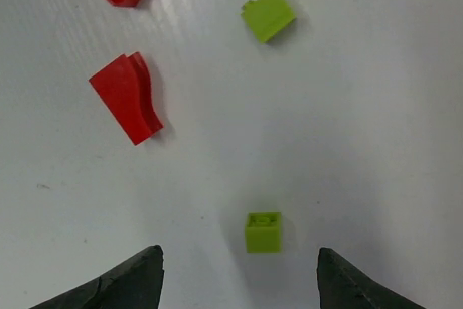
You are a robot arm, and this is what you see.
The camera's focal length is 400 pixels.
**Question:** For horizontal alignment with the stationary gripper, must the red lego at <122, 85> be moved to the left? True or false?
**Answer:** False

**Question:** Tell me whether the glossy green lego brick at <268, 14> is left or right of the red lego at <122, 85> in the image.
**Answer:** Right

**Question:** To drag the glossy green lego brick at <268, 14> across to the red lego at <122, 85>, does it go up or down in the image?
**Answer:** Down

